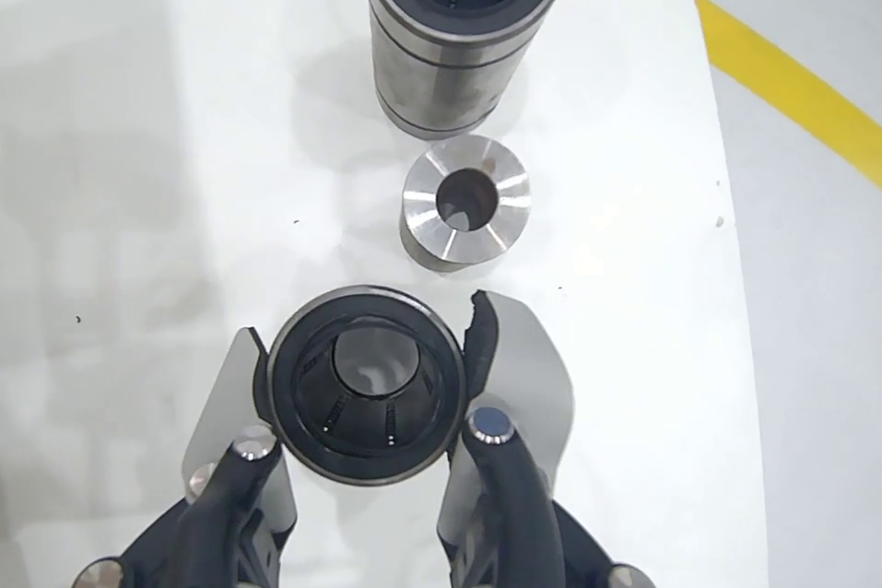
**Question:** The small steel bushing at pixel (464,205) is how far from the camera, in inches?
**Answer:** Roughly 5.3 inches.

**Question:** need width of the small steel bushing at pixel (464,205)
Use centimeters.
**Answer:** Probably around 3.8 centimeters.

